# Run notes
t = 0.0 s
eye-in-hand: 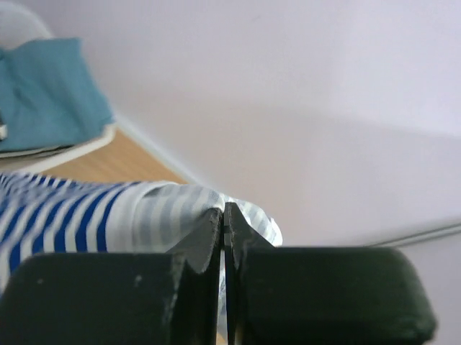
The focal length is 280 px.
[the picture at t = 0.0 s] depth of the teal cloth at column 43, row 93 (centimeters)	45.2
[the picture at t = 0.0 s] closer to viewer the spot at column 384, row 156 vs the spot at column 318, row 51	spot at column 318, row 51
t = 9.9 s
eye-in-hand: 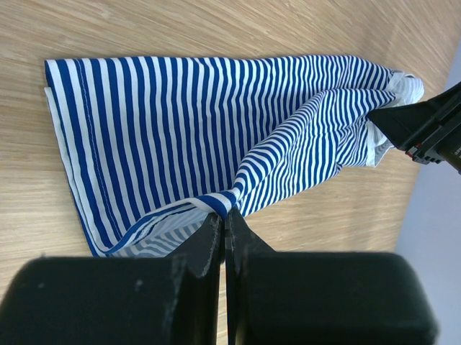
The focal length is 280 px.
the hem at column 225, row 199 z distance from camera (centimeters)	14.3
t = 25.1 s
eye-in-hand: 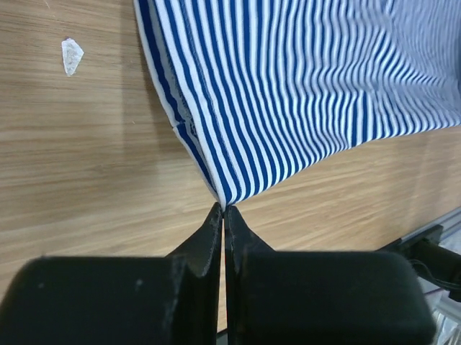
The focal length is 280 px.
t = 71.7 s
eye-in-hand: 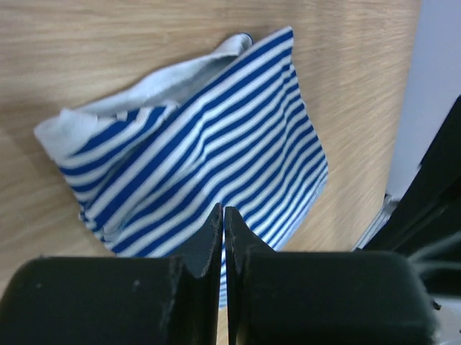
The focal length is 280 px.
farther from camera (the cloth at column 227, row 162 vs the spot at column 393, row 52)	spot at column 393, row 52
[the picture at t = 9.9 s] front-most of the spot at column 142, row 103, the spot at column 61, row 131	spot at column 61, row 131
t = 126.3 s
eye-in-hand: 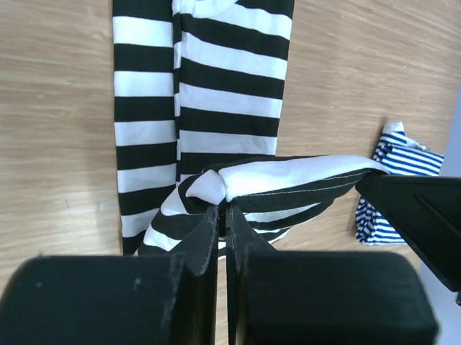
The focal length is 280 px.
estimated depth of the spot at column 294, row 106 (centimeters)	31.7
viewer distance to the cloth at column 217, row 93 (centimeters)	25.6
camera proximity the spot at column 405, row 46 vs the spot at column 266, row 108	spot at column 266, row 108
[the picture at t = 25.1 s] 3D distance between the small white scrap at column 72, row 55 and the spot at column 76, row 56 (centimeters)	0.2
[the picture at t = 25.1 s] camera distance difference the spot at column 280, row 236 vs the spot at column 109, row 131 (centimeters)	11.3
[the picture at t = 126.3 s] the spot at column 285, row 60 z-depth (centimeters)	28.1
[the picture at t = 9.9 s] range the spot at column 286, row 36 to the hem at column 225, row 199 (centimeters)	22.7
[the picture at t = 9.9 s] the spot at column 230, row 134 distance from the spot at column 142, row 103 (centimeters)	8.8
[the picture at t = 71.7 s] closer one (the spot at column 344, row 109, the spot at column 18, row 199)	spot at column 18, row 199
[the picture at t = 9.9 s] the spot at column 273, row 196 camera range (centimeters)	29.5
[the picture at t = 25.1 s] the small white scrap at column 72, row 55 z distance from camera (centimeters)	13.1
